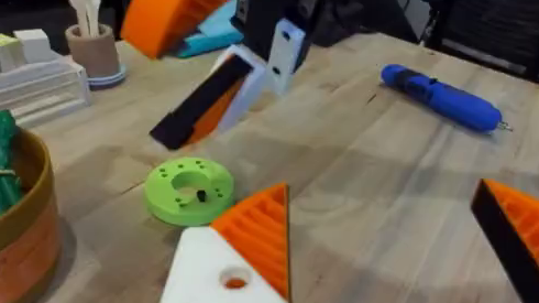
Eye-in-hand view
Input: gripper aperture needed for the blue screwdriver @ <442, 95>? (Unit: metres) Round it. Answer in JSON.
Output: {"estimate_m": 0.05}
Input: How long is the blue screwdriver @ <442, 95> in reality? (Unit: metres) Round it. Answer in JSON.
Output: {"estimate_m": 0.21}
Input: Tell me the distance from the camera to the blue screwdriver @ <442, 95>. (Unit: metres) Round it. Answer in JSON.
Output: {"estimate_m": 0.62}
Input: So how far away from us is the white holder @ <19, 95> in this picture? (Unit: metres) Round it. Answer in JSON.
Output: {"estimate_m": 0.46}
